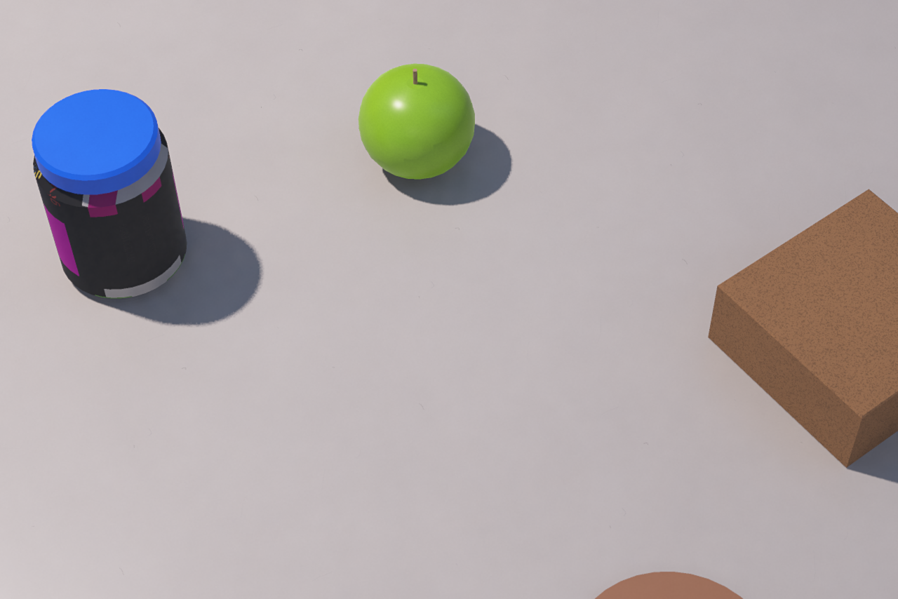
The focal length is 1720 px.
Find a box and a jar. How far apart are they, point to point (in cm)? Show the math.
Box: at (823, 326), depth ~ 88.6 cm
Jar: at (109, 193), depth ~ 89.4 cm
Offset across the image ~ 37.6 cm
Depth offset = 89.4 - 88.6 = 0.8 cm
Straight-line distance = sqrt(offset across the image**2 + depth offset**2) = sqrt(37.6**2 + 0.8**2) = 37.6 cm
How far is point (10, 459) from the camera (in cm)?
89.7
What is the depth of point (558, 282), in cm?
96.6
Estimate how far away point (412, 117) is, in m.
0.97
